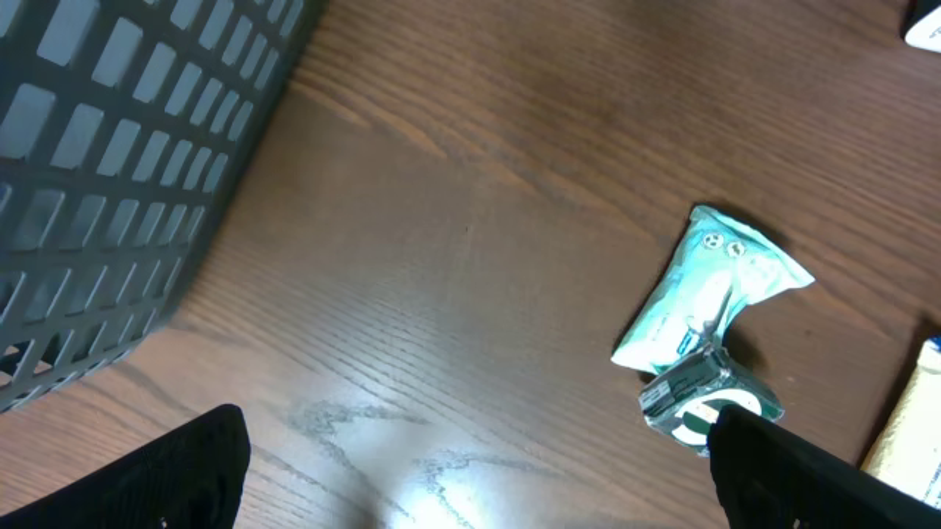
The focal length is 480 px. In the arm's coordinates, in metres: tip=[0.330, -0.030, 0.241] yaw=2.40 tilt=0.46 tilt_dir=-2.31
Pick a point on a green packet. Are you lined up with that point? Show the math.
Green packet: at (707, 382)
Going straight down, the gripper lands at: (472, 315)
Offset right in the picture: about 0.144 m
Offset up in the picture: about -0.035 m
Picture right, in the arm's axes = (cos(yaw), sin(yaw)) = (cos(2.40), sin(2.40)) = (-0.737, 0.675)
Picture up, in the arm's axes = (-sin(yaw), cos(yaw)) = (-0.675, -0.737)
Move = offset right * picture right + offset up * picture up = 0.144 * (-0.737, 0.675) + (-0.035) * (-0.675, -0.737) = (-0.083, 0.123) m
Target = tip + move = (0.330, -0.030) + (-0.083, 0.123) = (0.247, 0.093) m
Length of the move = sqrt((-0.083)^2 + 0.123^2) = 0.148 m
Lined up (within 0.02 m)? 0.148 >= 0.02, so no
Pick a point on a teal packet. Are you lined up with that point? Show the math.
Teal packet: at (730, 271)
Going straight down, the gripper lands at: (472, 315)
Offset right in the picture: about 0.169 m
Offset up in the picture: about 0.034 m
Picture right, in the arm's axes = (cos(yaw), sin(yaw)) = (cos(2.40), sin(2.40)) = (-0.737, 0.675)
Picture up, in the arm's axes = (-sin(yaw), cos(yaw)) = (-0.675, -0.737)
Move = offset right * picture right + offset up * picture up = 0.169 * (-0.737, 0.675) + 0.034 * (-0.675, -0.737) = (-0.148, 0.089) m
Target = tip + move = (0.330, -0.030) + (-0.148, 0.089) = (0.182, 0.059) m
Length of the move = sqrt((-0.148)^2 + 0.089^2) = 0.173 m
Lined up (within 0.02 m)? 0.173 >= 0.02, so no
